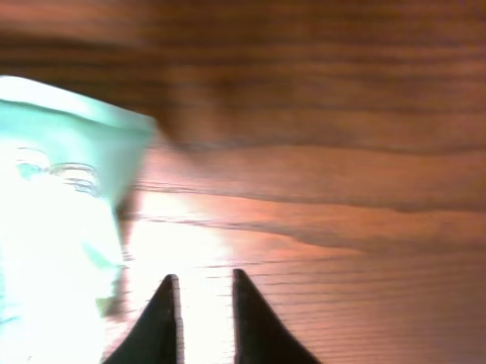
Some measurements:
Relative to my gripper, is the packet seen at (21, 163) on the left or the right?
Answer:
Left.
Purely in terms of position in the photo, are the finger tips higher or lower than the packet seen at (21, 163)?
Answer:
Lower.
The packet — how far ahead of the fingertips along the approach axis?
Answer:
About 47 millimeters.
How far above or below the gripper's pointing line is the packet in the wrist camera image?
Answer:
24 millimeters up.
